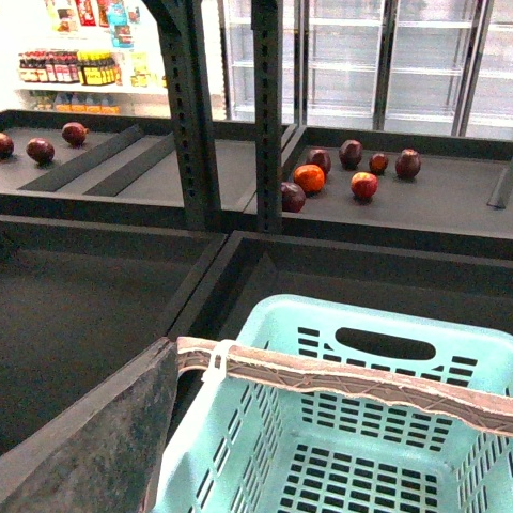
- What's the distance between the gripper's fingertips and the basket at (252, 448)?
Options: 49.7 inches | 8.6 inches | 27.7 inches | 15.4 inches
- 15.4 inches
